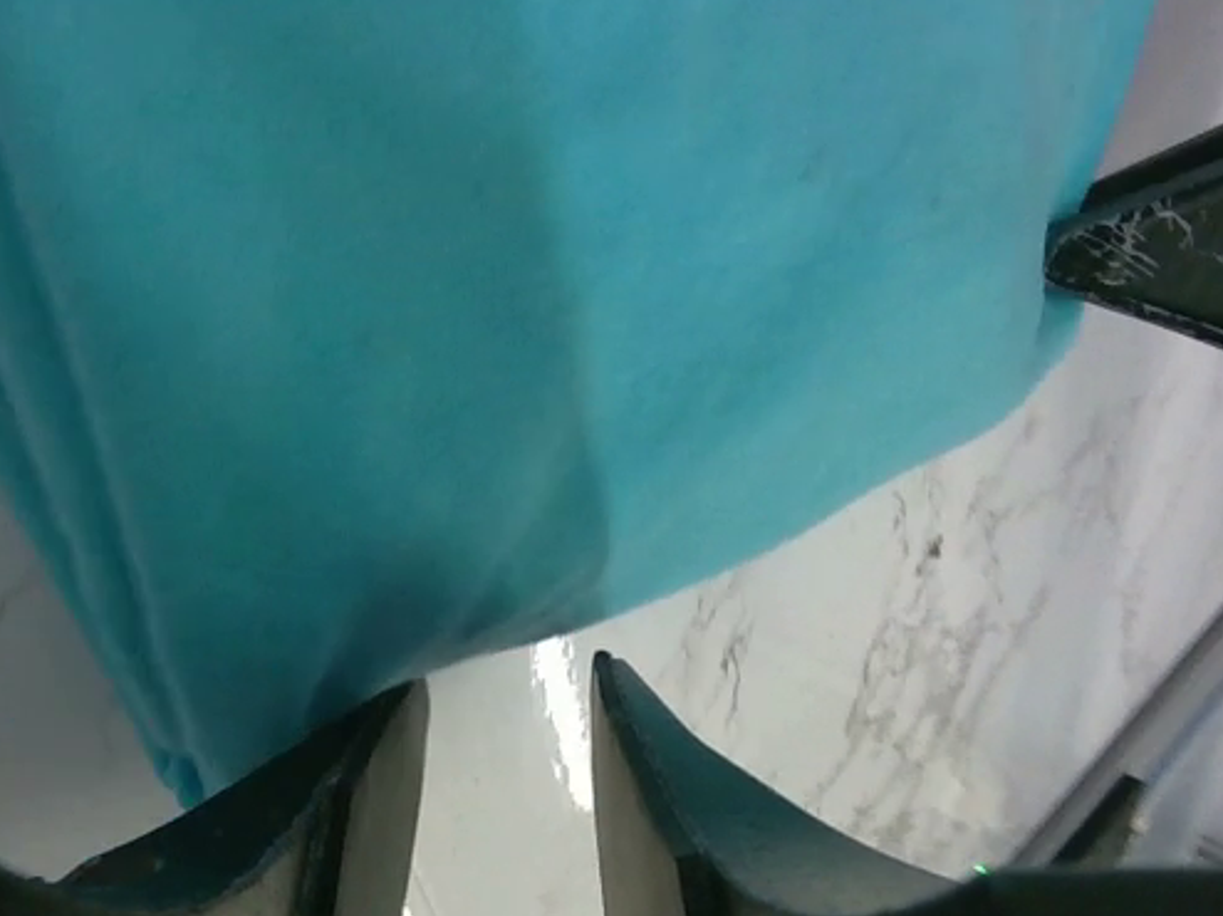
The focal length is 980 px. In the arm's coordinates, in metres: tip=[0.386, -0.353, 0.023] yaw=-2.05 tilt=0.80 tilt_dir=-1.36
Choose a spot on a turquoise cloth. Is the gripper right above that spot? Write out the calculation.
Turquoise cloth: at (387, 323)
Where the gripper would land: (473, 671)
Error right in the image ~ -0.017 m
Error up in the image ~ 0.057 m
Image right, in the arm's axes = (cos(yaw), sin(yaw)) = (cos(-2.05), sin(-2.05)) = (-0.461, -0.887)
Image up, in the arm's axes = (-sin(yaw), cos(yaw)) = (0.887, -0.461)
Move = error right * image right + error up * image up = -0.017 * (-0.461, -0.887) + 0.057 * (0.887, -0.461) = (0.058, -0.011) m
Goal = tip + move = (0.386, -0.353) + (0.058, -0.011) = (0.444, -0.364) m
Distance to move = sqrt(0.058**2 + (-0.011)**2) = 0.059 m
Lined up (within 0.02 m)? 0.059 >= 0.02, so no
